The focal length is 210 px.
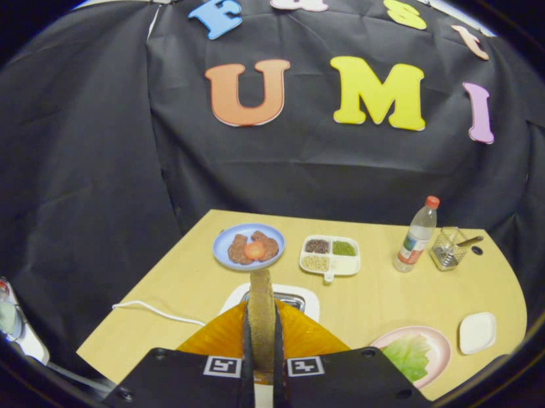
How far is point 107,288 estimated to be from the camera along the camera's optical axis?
0.607 m

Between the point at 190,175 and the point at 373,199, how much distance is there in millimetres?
767

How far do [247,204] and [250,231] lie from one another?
9.40 inches

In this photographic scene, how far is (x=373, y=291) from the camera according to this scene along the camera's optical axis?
1.363ft

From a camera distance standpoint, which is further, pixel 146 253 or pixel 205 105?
pixel 146 253

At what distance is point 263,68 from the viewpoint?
2.109 feet

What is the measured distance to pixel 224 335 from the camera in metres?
0.087

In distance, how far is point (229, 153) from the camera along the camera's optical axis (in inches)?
31.54

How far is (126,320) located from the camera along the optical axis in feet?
1.016

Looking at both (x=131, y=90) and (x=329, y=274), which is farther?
(x=131, y=90)

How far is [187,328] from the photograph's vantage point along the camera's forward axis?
1.083ft

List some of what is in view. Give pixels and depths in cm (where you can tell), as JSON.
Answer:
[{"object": "wooden table", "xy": [369, 296], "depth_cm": 40.1}, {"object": "white cable", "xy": [157, 310]}, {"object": "small white dish", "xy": [477, 332]}, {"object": "blue plate", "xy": [223, 247], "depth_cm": 58.2}, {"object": "leafy greens", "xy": [408, 355]}, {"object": "wire holder", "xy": [451, 249]}]

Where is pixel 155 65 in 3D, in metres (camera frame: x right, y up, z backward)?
(-0.504, 0.702, -0.614)

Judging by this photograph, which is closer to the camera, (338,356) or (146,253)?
(338,356)

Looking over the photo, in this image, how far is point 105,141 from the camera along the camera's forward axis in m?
0.562

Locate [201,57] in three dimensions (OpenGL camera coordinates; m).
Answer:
(-0.294, 0.711, -0.639)

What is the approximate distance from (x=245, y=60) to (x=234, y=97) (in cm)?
19.2

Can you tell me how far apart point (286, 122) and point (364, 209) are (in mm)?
491
